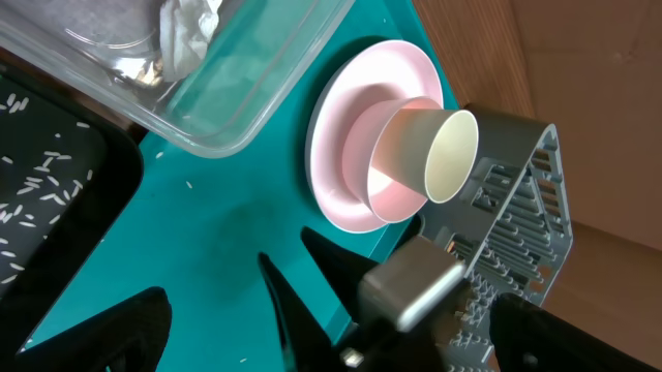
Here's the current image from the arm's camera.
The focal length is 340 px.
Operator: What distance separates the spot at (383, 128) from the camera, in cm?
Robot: 27.0 cm
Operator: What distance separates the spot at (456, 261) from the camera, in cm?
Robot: 14.3 cm
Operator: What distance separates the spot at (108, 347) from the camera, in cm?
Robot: 6.9 cm
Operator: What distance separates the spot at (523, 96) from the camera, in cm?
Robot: 54.9 cm
